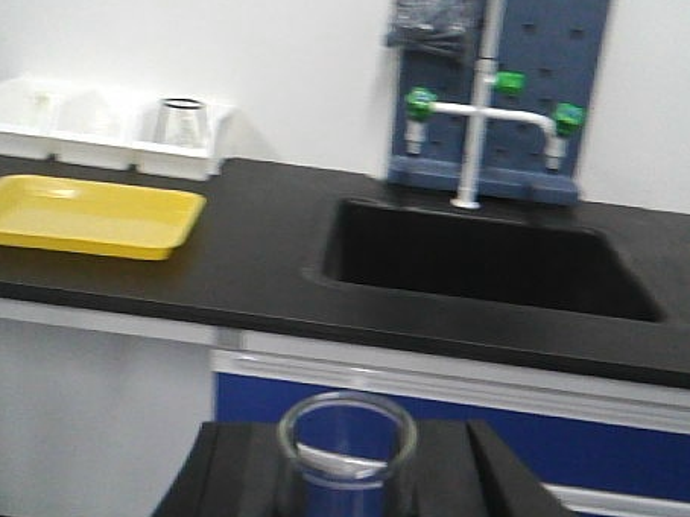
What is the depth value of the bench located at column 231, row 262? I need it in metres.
1.101 metres.
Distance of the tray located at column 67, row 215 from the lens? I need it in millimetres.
1199 millimetres.
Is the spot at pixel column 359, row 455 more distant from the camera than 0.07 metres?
Yes.
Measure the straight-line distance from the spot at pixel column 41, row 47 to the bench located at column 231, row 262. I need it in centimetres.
80.8 centimetres.
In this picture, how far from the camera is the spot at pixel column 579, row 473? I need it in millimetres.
1034 millimetres.
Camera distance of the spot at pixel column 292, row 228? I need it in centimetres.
126.4 centimetres.
